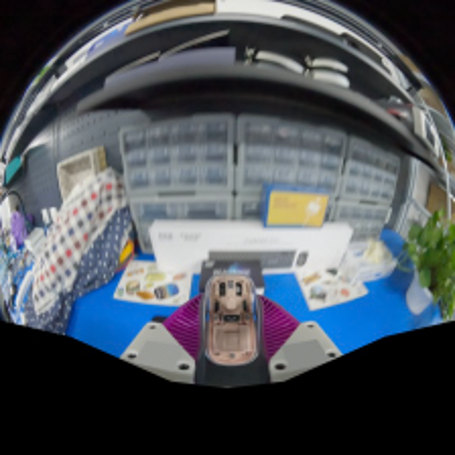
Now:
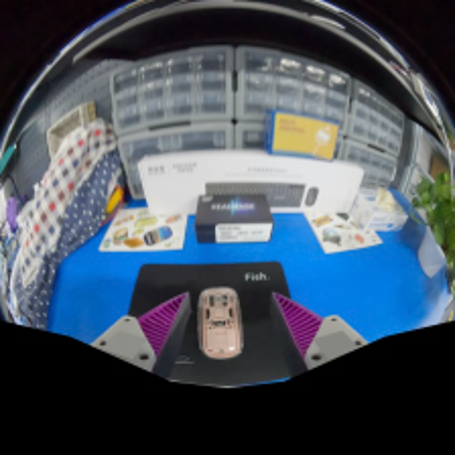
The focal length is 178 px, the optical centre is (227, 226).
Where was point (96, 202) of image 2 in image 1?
[110, 254]
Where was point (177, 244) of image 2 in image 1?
[183, 300]
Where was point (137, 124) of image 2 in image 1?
[146, 188]
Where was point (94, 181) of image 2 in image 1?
[108, 235]
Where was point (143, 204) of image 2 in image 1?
[151, 258]
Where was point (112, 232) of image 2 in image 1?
[125, 282]
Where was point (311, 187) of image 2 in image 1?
[301, 252]
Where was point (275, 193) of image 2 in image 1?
[268, 259]
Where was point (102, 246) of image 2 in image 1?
[116, 294]
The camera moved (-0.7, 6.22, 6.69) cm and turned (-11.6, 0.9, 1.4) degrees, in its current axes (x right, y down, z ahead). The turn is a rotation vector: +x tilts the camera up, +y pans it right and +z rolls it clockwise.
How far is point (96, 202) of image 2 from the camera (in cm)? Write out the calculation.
In image 1: (110, 254)
Lens distortion: too large to triangulate
Depth by eye ≈ 33.6 cm
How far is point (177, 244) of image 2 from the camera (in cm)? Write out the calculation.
In image 1: (183, 300)
Lens distortion: too large to triangulate
Depth by eye ≈ 34.6 cm
